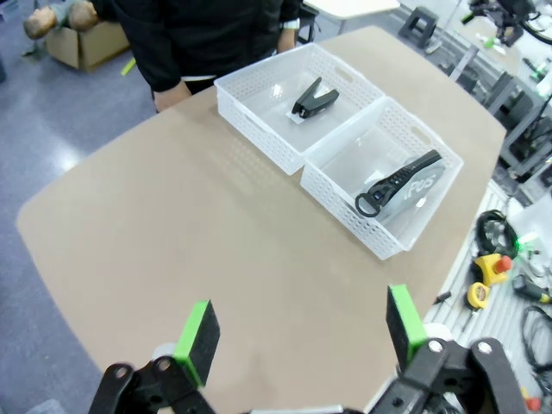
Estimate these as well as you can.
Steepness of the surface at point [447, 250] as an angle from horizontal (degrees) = 0
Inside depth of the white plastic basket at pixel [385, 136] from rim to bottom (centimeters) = 7
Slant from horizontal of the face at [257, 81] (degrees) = 81
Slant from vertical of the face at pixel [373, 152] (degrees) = 90
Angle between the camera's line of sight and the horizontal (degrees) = 58
